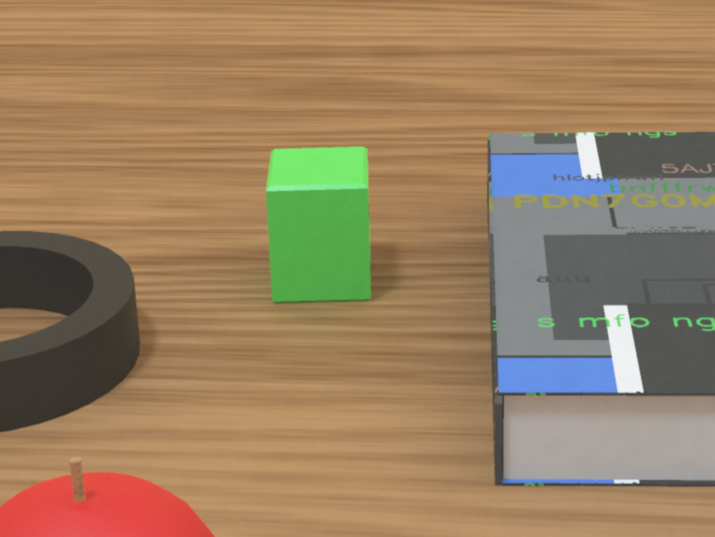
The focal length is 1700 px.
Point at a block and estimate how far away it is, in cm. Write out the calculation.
Location: (319, 225)
Edges: (316, 147), (320, 301)
Apparent size = √((320 - 316)² + (301 - 147)²) = 154 px
Real size ≈ 5.6 cm
Depth = focal length · real size / apparent size = 1700 · 5.6 / 154 = 61.8 cm
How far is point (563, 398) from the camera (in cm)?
47.4
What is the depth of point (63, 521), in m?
0.37
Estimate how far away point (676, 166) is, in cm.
62.1
